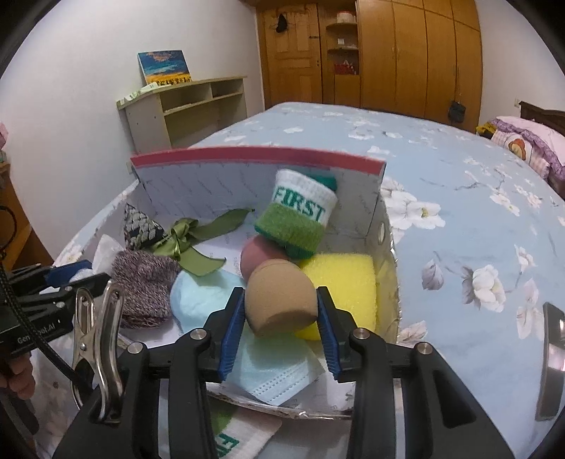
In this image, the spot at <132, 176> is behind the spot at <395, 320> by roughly one hundred thirteen centimetres.
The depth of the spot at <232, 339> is eight centimetres.
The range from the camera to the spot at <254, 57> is two hundred thirty-one centimetres.
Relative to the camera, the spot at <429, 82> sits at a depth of one hundred fifty-nine centimetres.
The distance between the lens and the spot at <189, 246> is twenty centimetres.
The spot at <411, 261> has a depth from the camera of eighteen centimetres.
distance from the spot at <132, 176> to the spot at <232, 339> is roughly one hundred sixty-three centimetres
